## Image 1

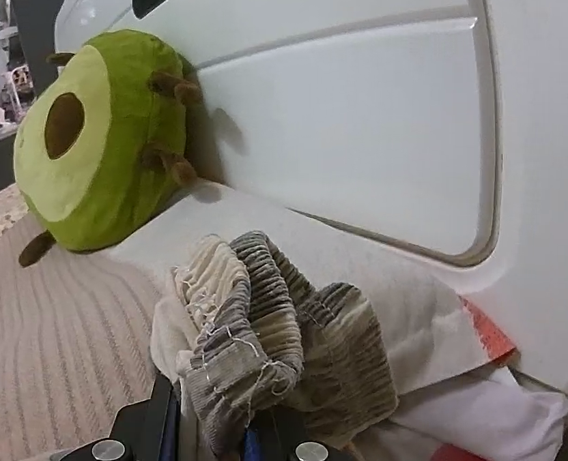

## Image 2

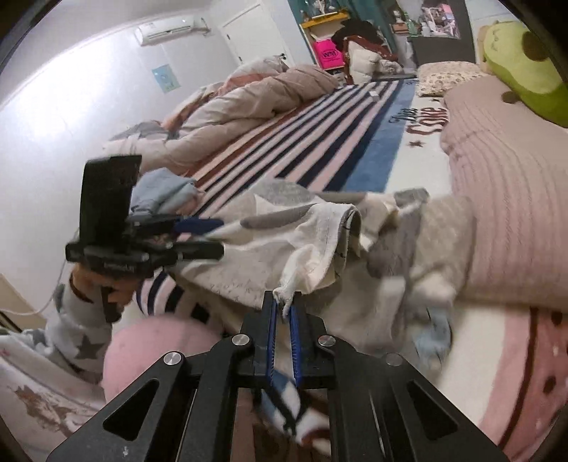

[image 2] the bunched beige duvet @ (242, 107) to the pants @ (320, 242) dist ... 86.7 cm
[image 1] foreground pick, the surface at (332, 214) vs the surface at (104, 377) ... the surface at (104, 377)
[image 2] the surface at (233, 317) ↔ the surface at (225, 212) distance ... 12.7 cm
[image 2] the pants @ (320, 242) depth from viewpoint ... 15.5 cm
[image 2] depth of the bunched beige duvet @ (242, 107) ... 78.6 cm
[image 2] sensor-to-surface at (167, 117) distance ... 82.1 cm
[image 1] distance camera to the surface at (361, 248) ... 27.6 cm
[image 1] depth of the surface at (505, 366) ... 23.6 cm
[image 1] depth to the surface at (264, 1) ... 34.6 cm
